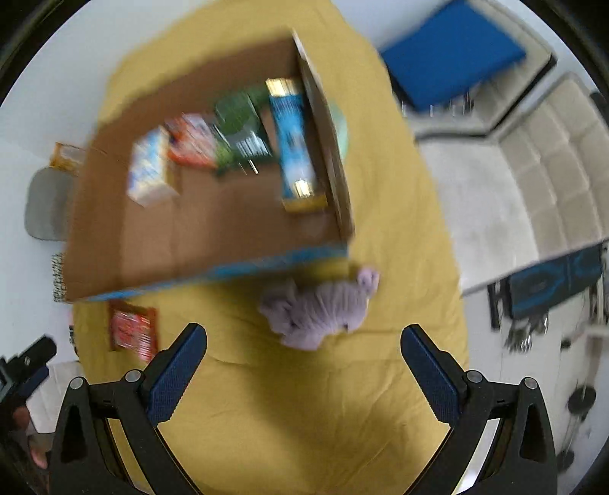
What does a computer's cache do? It keeps frequently used data close at hand so it can be accessed faster.
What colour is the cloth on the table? The cloth is mustard yellow.
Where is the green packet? In the cardboard box.
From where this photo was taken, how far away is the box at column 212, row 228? Roughly 0.258 metres.
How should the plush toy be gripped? Gently, around its middle.
